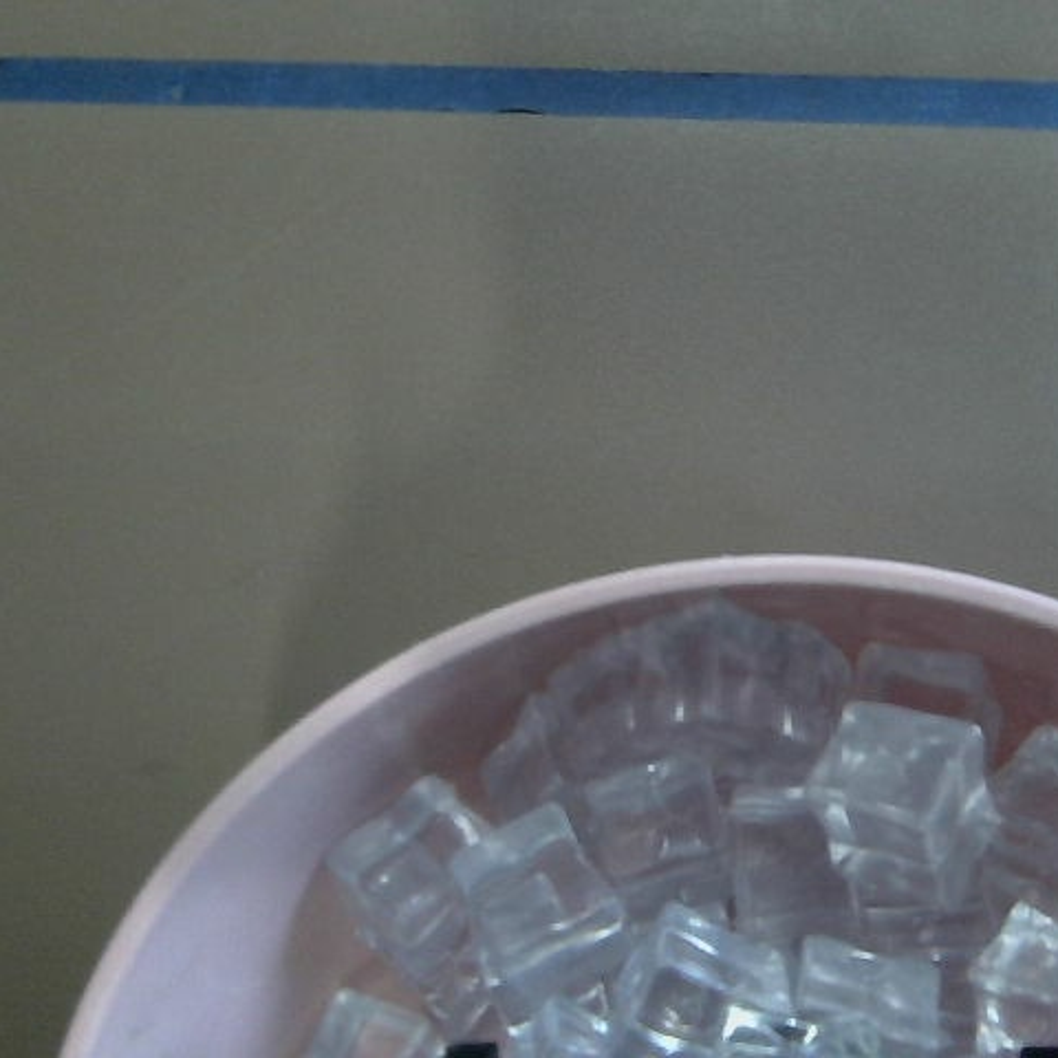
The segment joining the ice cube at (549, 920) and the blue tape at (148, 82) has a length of 20.1 centimeters.
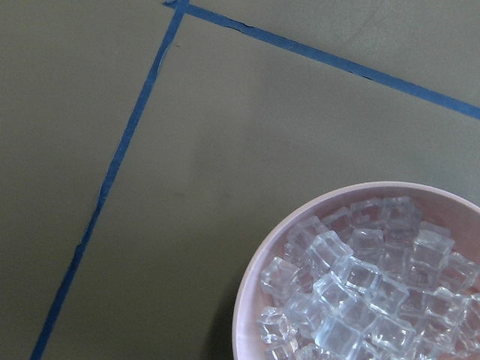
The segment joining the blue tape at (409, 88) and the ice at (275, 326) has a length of 24.1 centimeters.
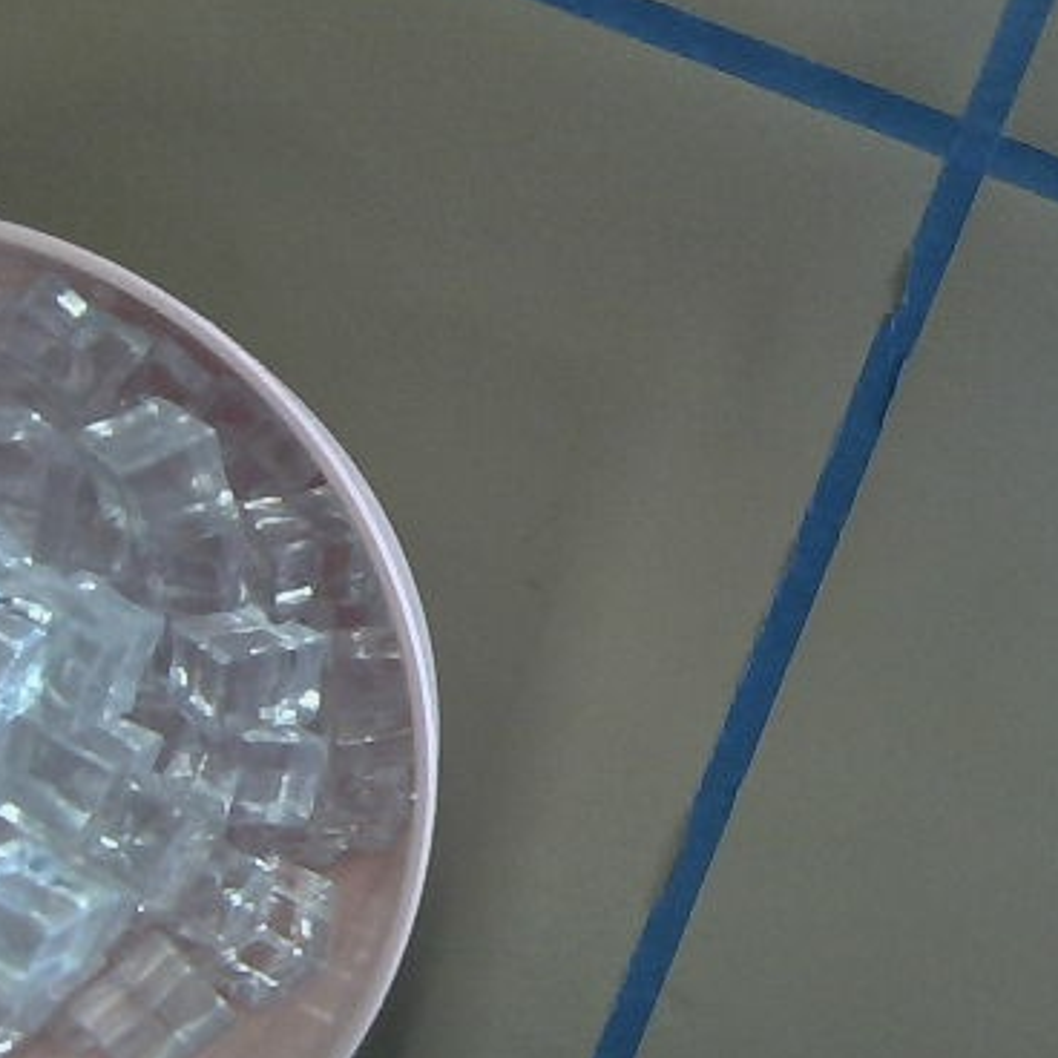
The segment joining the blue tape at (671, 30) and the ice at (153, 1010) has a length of 25.4 centimeters.
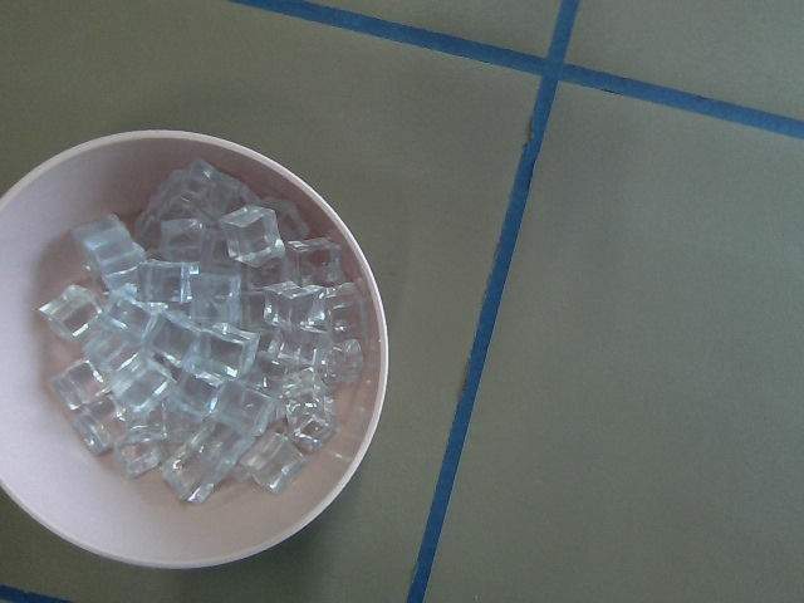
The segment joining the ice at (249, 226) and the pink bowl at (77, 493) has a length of 16.3 centimeters.
